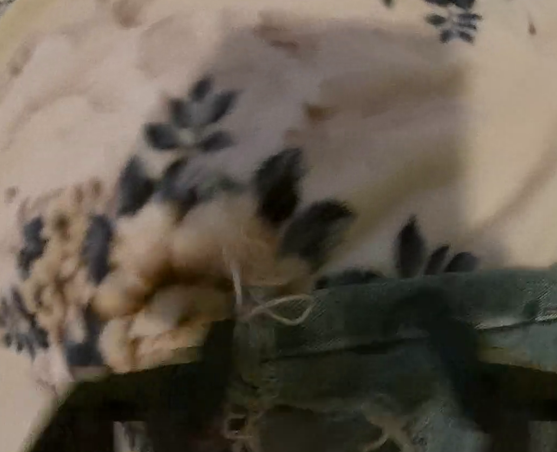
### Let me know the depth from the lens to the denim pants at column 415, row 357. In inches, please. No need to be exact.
Close to 4 in.

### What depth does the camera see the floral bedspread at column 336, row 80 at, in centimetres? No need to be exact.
The camera is 11 cm from the floral bedspread at column 336, row 80.

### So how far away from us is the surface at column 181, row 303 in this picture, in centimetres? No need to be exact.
11 cm, roughly.

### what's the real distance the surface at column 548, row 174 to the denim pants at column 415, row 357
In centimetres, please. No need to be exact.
My estimate is 10 cm.

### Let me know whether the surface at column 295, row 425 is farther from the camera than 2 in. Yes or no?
Yes.

